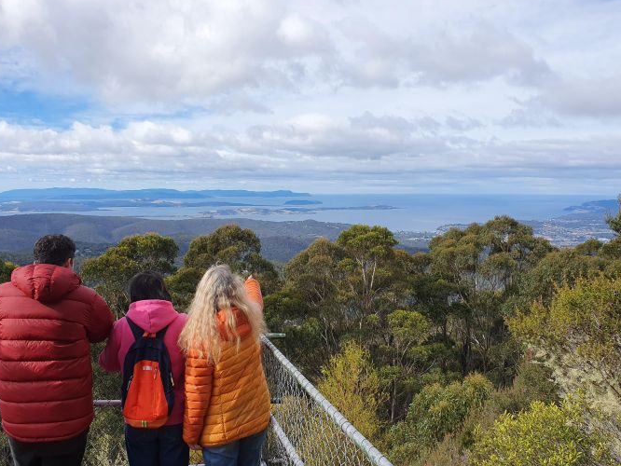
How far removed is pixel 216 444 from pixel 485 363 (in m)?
26.8

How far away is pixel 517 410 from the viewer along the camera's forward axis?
46.0 feet

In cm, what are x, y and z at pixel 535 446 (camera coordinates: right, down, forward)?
(334, 319, 732)

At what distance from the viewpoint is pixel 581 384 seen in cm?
915

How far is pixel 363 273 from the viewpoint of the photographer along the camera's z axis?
23.7 metres

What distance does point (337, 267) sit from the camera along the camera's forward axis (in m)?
23.7

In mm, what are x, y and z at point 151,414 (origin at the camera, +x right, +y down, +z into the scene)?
(-770, 880, 2278)

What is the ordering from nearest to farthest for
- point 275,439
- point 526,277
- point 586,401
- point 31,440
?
point 31,440 < point 275,439 < point 586,401 < point 526,277

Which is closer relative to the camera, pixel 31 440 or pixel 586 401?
pixel 31 440

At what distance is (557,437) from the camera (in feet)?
24.7

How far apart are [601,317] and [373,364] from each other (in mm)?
11158

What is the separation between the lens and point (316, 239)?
1009 inches

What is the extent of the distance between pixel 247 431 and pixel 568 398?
7160 millimetres

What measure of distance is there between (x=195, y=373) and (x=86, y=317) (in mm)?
574

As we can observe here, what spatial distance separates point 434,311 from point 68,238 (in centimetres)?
2549

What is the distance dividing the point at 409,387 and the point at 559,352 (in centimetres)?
1009

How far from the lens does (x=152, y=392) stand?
2280 millimetres

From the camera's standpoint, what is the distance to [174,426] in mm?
2363

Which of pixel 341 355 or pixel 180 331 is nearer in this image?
pixel 180 331

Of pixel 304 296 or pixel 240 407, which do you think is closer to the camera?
pixel 240 407

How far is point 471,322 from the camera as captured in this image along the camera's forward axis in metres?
27.1

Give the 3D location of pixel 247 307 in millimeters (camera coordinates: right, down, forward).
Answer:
(-310, 366, 2364)

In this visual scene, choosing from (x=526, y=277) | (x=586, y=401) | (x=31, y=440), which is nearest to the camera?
(x=31, y=440)
